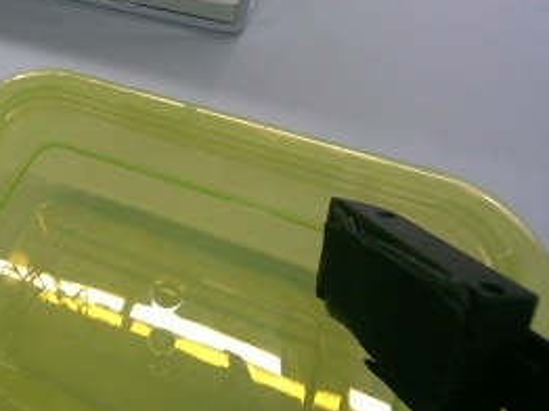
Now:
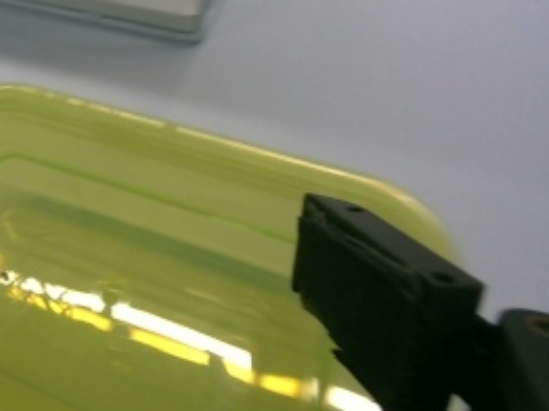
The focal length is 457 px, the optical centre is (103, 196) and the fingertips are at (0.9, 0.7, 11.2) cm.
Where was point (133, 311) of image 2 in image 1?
[161, 311]
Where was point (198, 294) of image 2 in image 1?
[243, 297]
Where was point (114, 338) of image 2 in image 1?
[141, 339]
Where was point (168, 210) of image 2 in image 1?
[209, 206]
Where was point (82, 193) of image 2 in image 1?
[120, 187]
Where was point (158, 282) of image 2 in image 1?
[194, 282]
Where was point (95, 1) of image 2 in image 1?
out of view
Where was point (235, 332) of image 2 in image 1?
[284, 338]
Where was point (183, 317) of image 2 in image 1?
[223, 320]
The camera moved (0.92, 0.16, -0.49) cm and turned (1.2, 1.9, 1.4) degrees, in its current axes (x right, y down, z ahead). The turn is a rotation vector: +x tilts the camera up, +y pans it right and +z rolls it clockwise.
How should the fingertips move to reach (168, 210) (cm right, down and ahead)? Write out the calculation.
In image 1: (209, 206)
Lens distortion: small
Corrected for the turn = (209, 206) rotated by (-1.2, -1.9, -1.4) degrees = (194, 213)
Parallax in x = 194 - 168 = 26 px
Pixels from centre = 194 - 103 = 91 px
Depth = (focal length * move right - pixels from centre * move ahead) / parallax = (457 * 0.92 - 91 * (-0.49)) / 26 = (420.44 - (-44.59)) / 26 = 465.03 / 26 = 17.9 cm
Right of the camera = (x - centre x) * depth / focal length = (168 - 103) * 17.9 / 457 = 2.5 cm
Down from the camera = (y - centre y) * depth / focal length = (210 - 196) * 17.9 / 457 = 0.5 cm
From the fingertips = (right, down, depth) - fingertips = (2.5, 0.5, 17.9) - (0.9, 0.7, 11.2) = (1.6, -0.2, 6.7) cm
Between the fingers? no
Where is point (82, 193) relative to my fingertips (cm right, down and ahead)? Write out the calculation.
In image 1: (120, 187)
Lens distortion: small
Corrected for the turn = (120, 187) rotated by (-1.2, -1.9, -1.4) degrees = (105, 196)
Parallax in x = 105 - 82 = 23 px
Pixels from centre = 105 - 103 = 2 px
Depth = (focal length * move right - pixels from centre * move ahead) / parallax = (457 * 0.92 - 2 * (-0.49)) / 23 = (420.44 - (-0.98)) / 23 = 421.42 / 23 = 18.3 cm
Right of the camera = (x - centre x) * depth / focal length = (82 - 103) * 18.3 / 457 = -0.8 cm
Down from the camera = (y - centre y) * depth / focal length = (193 - 196) * 18.3 / 457 = -0.1 cm
From the fingertips = (right, down, depth) - fingertips = (-0.8, -0.1, 18.3) - (0.9, 0.7, 11.2) = (-1.7, -0.8, 7.1) cm
Between the fingers? no
